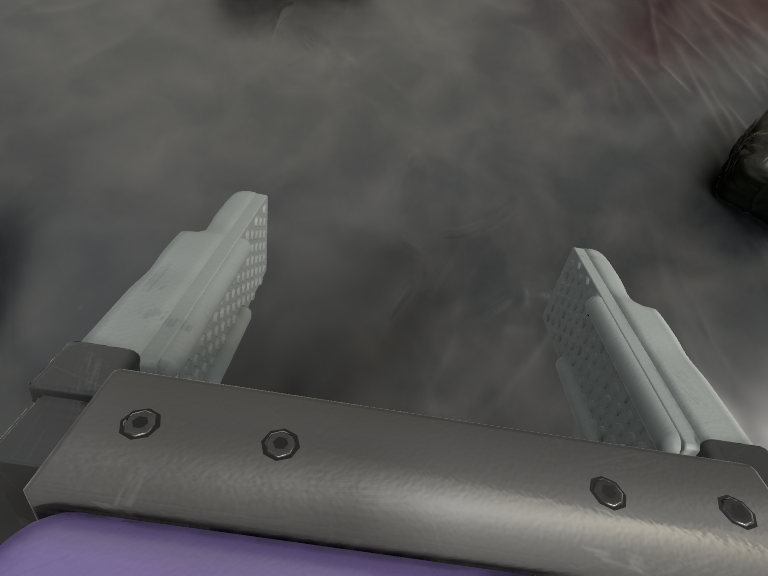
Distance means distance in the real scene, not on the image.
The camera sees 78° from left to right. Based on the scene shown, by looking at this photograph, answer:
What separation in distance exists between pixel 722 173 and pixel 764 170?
0.111 feet

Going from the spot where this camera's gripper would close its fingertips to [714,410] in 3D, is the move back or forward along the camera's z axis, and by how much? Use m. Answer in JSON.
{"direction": "back", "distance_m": 0.060}

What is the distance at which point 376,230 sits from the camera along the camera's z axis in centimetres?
27.4

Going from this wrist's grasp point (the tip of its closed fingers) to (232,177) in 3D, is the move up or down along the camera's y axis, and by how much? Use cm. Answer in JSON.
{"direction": "up", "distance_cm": 5.6}

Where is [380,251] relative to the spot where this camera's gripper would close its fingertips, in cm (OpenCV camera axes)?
(-1.2, -1.1, 11.7)

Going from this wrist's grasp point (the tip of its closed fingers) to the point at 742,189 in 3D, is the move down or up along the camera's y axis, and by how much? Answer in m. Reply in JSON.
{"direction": "up", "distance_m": 0.051}

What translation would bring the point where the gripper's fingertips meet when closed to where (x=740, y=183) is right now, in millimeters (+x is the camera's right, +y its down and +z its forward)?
(209, -55, 137)

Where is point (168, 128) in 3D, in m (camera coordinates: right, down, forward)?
(-0.132, -0.097, 0.288)

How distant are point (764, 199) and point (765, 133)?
3.9 cm

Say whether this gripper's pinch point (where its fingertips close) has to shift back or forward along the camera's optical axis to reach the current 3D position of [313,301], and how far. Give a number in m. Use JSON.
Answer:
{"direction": "forward", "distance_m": 0.101}

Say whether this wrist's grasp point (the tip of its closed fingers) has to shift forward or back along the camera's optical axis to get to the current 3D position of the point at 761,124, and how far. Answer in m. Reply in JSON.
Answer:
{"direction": "forward", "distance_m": 0.140}

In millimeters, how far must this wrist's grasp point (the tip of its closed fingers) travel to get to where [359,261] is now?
116

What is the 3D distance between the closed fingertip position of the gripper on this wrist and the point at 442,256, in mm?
123

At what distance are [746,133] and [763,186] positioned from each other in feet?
0.147

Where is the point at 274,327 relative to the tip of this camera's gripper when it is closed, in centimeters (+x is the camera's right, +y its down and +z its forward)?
(-6.6, 3.0, 9.2)

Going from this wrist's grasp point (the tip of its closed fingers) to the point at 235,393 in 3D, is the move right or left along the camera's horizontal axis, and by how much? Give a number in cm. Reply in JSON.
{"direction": "left", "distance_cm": 3.0}

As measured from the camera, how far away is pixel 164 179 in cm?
27.4

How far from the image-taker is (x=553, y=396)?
0.248 metres

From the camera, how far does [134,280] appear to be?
24.8 centimetres

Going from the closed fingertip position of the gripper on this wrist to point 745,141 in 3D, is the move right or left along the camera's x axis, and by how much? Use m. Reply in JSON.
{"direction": "right", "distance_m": 0.216}
